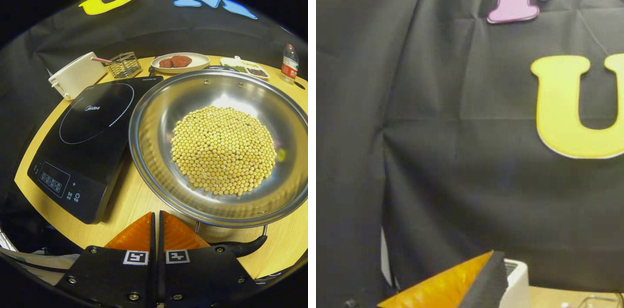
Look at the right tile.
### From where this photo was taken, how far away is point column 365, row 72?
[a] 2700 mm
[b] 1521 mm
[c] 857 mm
c

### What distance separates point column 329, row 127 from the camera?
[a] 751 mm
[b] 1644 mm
a

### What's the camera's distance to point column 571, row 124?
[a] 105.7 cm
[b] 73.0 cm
b

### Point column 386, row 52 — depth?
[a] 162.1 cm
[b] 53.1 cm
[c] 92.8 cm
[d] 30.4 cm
c

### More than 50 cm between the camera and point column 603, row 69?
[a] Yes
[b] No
a

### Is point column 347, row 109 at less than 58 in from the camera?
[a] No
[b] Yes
b

